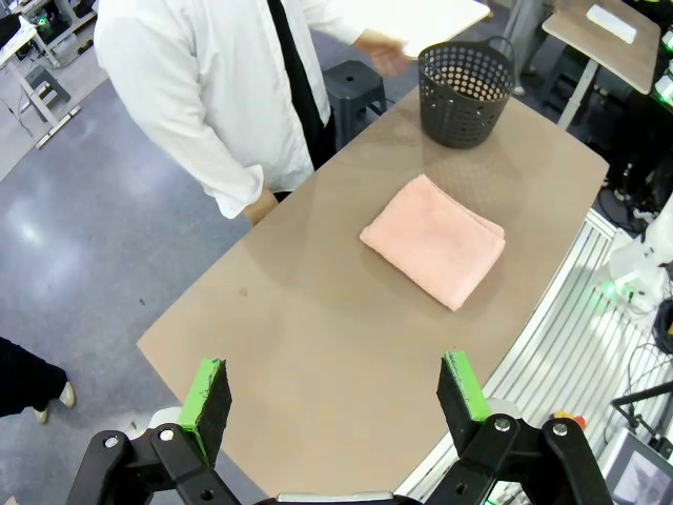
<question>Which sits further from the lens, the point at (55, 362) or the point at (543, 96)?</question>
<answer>point at (543, 96)</answer>
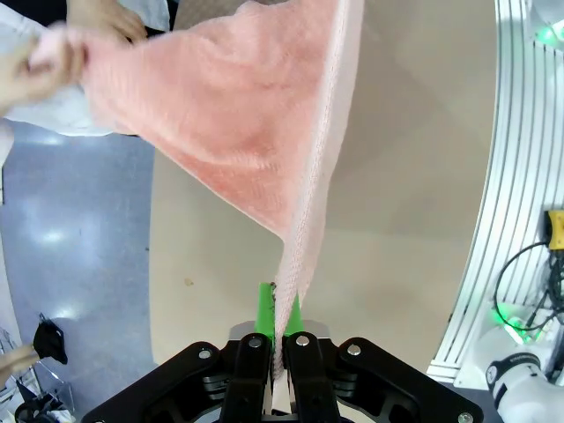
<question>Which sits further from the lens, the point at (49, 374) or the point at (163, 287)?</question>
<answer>point at (49, 374)</answer>
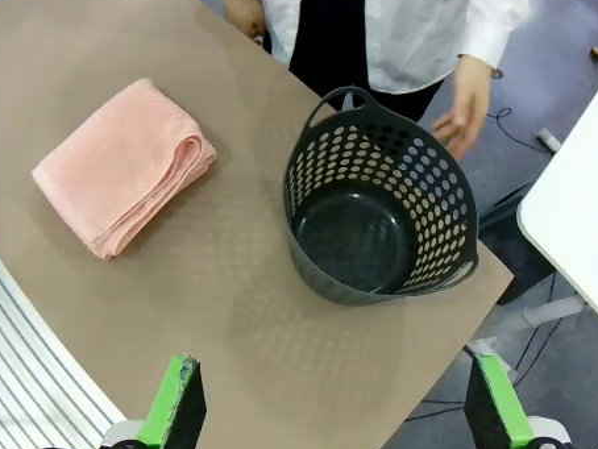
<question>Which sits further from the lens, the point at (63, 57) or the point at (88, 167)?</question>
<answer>point at (63, 57)</answer>
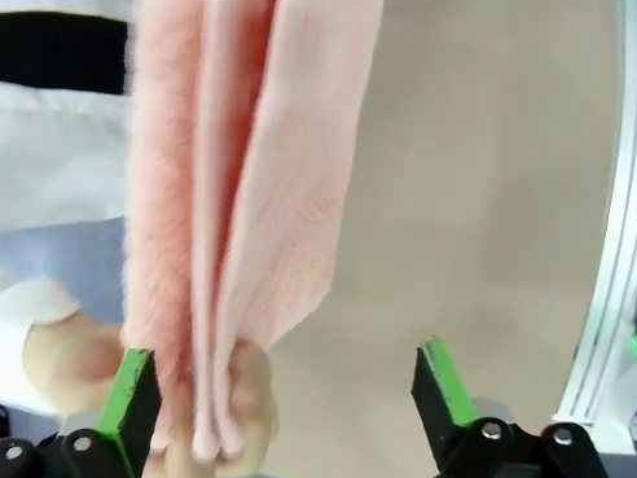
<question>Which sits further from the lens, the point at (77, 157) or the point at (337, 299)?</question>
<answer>point at (337, 299)</answer>
